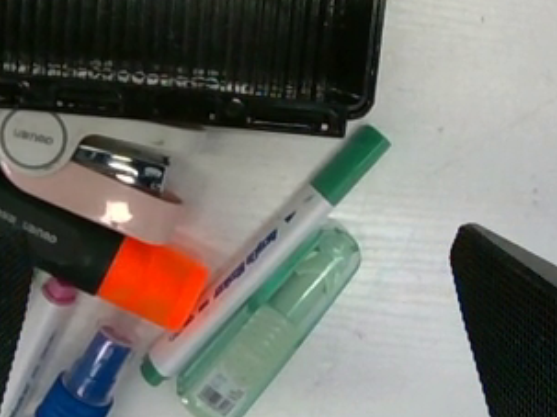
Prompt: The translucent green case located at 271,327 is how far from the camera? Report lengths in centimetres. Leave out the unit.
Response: 26.2

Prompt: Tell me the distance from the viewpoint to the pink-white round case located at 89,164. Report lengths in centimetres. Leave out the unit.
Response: 22.9

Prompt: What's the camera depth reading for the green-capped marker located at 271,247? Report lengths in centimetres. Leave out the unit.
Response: 25.8

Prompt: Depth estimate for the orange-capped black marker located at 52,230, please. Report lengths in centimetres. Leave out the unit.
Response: 24.1

